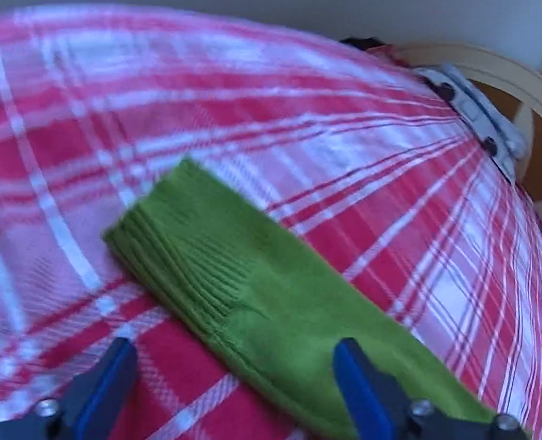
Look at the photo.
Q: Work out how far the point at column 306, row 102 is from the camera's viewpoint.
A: 308mm
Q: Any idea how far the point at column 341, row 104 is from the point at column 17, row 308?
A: 361mm
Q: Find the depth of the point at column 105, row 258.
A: 120mm
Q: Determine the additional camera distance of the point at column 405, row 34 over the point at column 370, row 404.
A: 1242mm
